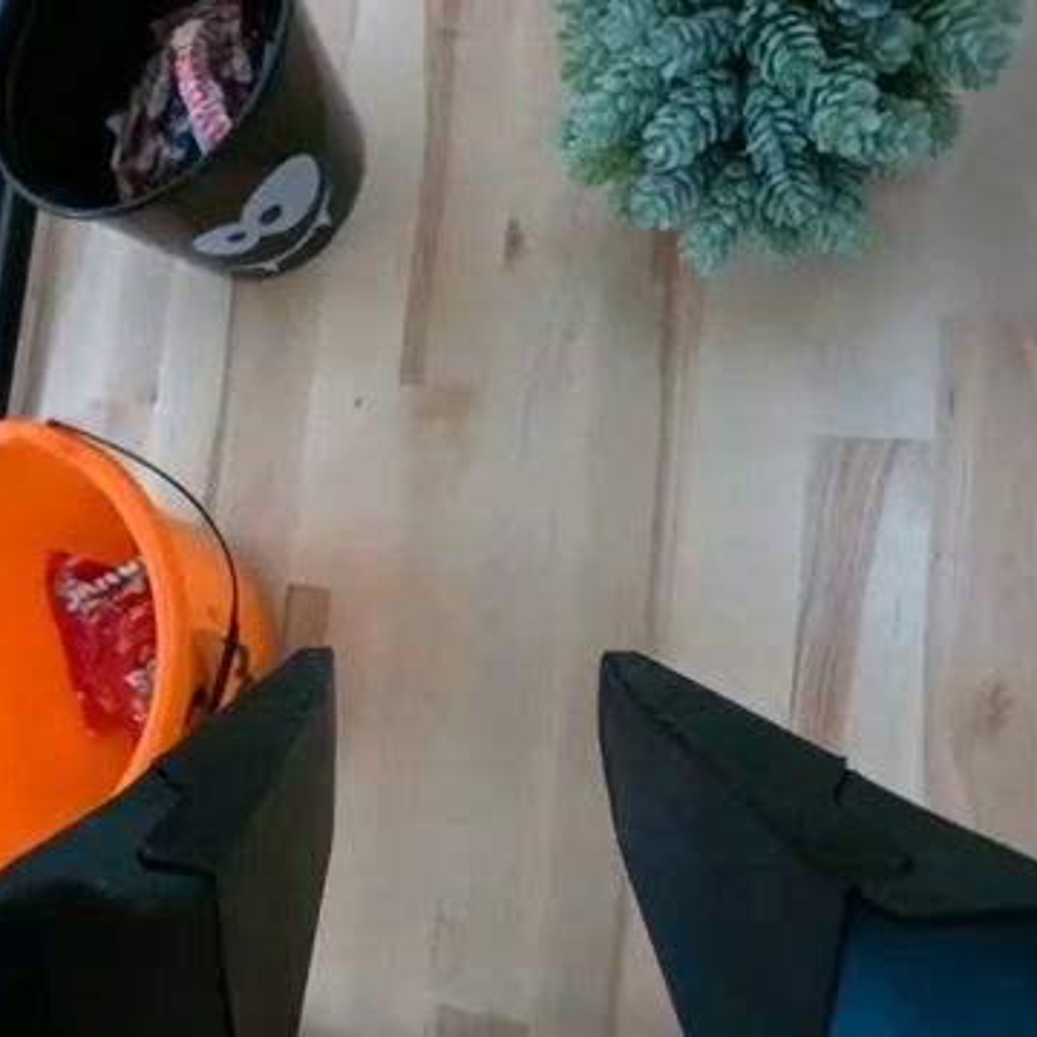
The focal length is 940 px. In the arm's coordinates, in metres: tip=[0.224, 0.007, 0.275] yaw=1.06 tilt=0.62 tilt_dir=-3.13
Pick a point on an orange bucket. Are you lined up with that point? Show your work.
Orange bucket: at (4, 663)
Spot straight below the gripper: (655, 695)
Gap right in the image ≈ -0.273 m
Gap up in the image ≈ 0.015 m
Image right, in the arm's axes = (cos(yaw), sin(yaw)) = (cos(1.06), sin(1.06)) = (0.489, 0.872)
Image up, in the arm's axes = (-sin(yaw), cos(yaw)) = (-0.872, 0.489)
Move = gap right · image right + gap up · image up = -0.273 · (0.489, 0.872) + 0.015 · (-0.872, 0.489) = (-0.147, -0.231) m
Target = tip + move = (0.224, 0.007) + (-0.147, -0.231) = (0.077, -0.224) m
Distance to move = √((-0.147)² + (-0.231)²) = 0.274 m
Lined up (within 0.02 m)? 0.274 ≥ 0.02, so no
